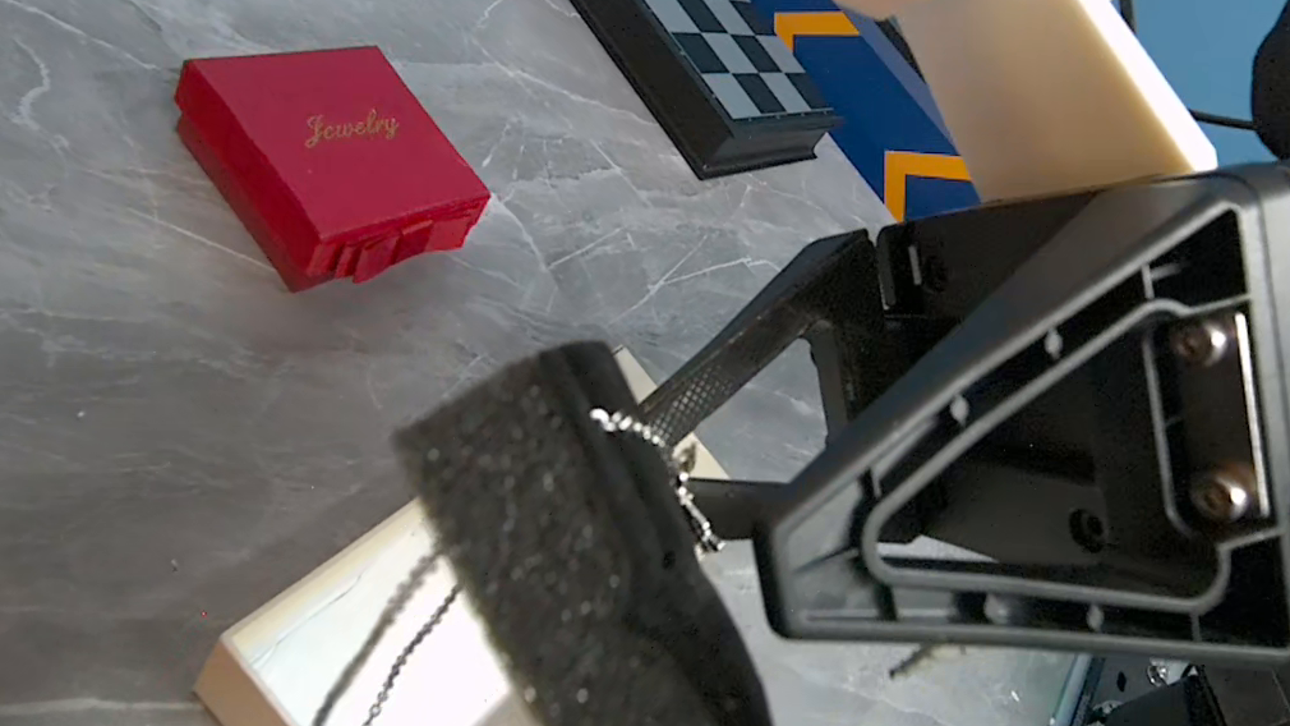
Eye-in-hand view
How much is the width of the red box at (314, 139)? Roughly is fine. Tell me briefly.
About 9 centimeters.

